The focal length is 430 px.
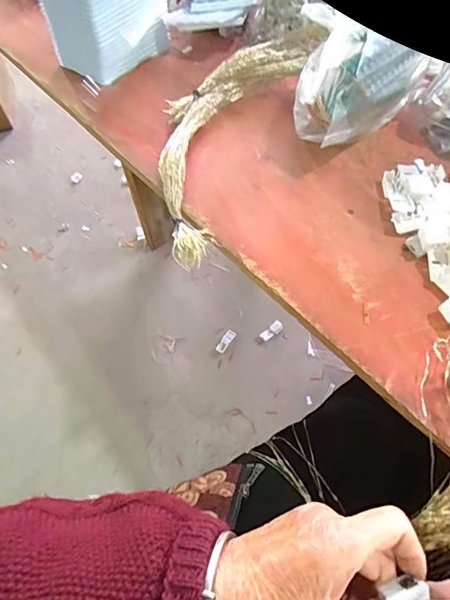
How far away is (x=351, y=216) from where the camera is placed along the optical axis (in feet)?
1.319

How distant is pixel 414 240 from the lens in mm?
377

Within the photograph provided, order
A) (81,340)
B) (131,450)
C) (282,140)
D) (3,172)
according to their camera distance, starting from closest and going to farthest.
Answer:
(282,140), (131,450), (81,340), (3,172)

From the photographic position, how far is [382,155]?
0.446 m

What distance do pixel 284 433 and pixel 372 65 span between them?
380 mm

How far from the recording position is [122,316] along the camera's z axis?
98.4 centimetres

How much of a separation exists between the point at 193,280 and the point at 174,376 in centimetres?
25.5

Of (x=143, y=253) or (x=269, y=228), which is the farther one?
(x=143, y=253)

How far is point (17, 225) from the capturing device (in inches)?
46.93

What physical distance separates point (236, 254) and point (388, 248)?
135 mm

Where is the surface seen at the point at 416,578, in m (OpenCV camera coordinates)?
(0.111, 0.161, 0.245)

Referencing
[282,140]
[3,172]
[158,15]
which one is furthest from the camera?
[3,172]

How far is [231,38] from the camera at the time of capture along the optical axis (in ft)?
1.944

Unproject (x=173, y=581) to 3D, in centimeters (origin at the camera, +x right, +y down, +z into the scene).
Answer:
(-2.7, 14.5, 21.9)

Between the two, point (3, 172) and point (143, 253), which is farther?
point (3, 172)

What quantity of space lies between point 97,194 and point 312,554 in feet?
3.800

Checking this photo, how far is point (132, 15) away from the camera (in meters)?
0.512

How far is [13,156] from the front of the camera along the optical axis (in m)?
1.337

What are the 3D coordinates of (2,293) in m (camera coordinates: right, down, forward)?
(-0.554, -0.015, 1.057)

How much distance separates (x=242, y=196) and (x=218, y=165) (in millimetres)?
51

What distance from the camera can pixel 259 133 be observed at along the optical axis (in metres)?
0.481

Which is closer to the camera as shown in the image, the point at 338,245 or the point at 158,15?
the point at 338,245

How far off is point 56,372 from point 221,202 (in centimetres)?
67.8
